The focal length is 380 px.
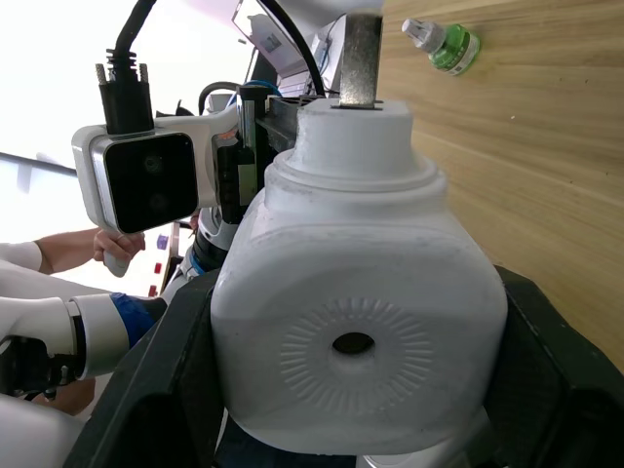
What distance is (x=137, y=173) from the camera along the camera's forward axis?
0.156m

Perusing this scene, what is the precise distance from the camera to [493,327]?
0.070 metres

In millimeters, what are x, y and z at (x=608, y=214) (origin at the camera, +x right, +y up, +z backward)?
(185, 11, -233)

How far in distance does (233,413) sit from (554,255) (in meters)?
0.257

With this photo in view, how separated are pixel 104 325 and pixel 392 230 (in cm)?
30.8

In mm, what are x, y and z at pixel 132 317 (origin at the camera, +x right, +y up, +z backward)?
(-153, -72, -320)

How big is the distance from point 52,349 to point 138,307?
0.069m

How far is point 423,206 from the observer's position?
0.227 feet

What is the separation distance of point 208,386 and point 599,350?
6.8cm

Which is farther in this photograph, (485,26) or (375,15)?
(485,26)

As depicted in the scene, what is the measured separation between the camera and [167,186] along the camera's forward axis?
166 millimetres

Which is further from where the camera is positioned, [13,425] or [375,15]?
[13,425]

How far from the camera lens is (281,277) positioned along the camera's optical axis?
6.5cm

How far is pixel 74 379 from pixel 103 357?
0.026m

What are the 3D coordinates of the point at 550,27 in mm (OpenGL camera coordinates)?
(193, 167, -302)

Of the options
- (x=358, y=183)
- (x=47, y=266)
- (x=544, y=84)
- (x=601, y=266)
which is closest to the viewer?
(x=358, y=183)

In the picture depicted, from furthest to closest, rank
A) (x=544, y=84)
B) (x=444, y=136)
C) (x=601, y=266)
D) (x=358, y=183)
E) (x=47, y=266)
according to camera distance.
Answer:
(x=47, y=266)
(x=444, y=136)
(x=544, y=84)
(x=601, y=266)
(x=358, y=183)

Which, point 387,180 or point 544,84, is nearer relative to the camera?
point 387,180

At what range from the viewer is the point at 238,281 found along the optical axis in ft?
0.218

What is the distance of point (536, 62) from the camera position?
0.308 metres

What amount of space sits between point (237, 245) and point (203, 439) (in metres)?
0.036

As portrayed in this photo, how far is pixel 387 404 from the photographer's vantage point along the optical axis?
0.260 feet

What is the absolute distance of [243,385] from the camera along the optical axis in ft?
0.250
